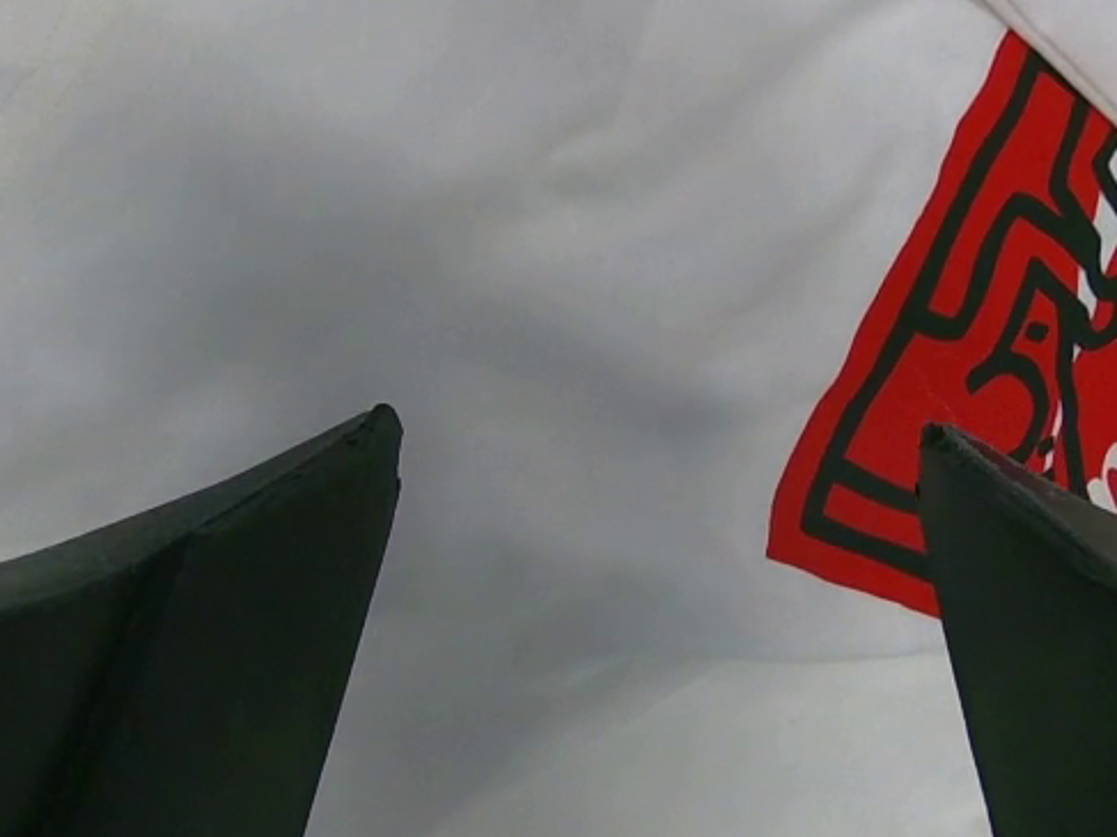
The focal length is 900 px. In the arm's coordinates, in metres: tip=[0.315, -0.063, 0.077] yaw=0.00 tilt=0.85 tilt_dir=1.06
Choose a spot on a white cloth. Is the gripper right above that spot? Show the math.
White cloth: at (514, 108)
Going straight down, the gripper lands at: (529, 365)
Offset right in the picture ≈ -0.003 m
Offset up in the picture ≈ 0.057 m
Picture right, in the arm's axes = (cos(yaw), sin(yaw)) = (cos(0.00), sin(0.00)) = (1.000, 0.000)
Picture up, in the arm's axes = (-sin(yaw), cos(yaw)) = (0.000, 1.000)
Move = offset right * picture right + offset up * picture up = -0.003 * (1.000, 0.000) + 0.057 * (0.000, 1.000) = (-0.003, 0.057) m
Goal = tip + move = (0.315, -0.063) + (-0.003, 0.057) = (0.312, -0.006) m
Length of the move = sqrt((-0.003)^2 + 0.057^2) = 0.057 m
Lined up (within 0.02 m)? 0.057 >= 0.02, so no
